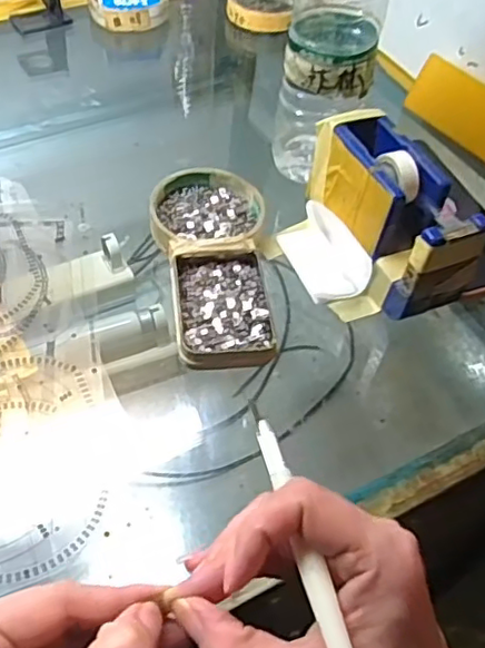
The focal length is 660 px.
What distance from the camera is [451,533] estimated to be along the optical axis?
1.17 meters

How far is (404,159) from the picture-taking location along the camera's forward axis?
436 millimetres

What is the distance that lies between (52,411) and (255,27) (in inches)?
19.83

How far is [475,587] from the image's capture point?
1.16 metres

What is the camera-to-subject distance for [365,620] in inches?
9.15

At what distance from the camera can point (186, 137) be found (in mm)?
867

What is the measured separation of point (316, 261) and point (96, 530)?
246 mm

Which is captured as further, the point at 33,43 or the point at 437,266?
the point at 33,43

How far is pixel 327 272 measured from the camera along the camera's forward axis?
47.2cm

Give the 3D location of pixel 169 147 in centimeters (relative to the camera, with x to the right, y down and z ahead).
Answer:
(-9.4, -22.7, 84.2)

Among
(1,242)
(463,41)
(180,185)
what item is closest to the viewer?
(1,242)

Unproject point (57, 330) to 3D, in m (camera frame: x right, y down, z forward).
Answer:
(-0.115, 0.004, 0.404)

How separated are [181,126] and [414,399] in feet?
1.58

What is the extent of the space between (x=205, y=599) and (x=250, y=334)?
20.5cm

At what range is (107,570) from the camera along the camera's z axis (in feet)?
1.03

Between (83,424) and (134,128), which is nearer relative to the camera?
(83,424)

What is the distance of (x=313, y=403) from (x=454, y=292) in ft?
0.70

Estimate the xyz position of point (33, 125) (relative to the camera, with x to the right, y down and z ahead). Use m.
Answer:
(-0.266, -0.253, 0.824)

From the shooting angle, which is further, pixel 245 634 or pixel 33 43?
pixel 33 43

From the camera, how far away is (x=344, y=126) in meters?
0.45

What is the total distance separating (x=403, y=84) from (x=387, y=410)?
0.32 m

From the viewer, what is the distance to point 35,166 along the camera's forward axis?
787 millimetres

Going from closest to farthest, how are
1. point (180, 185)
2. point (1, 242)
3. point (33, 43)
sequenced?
point (1, 242) → point (180, 185) → point (33, 43)
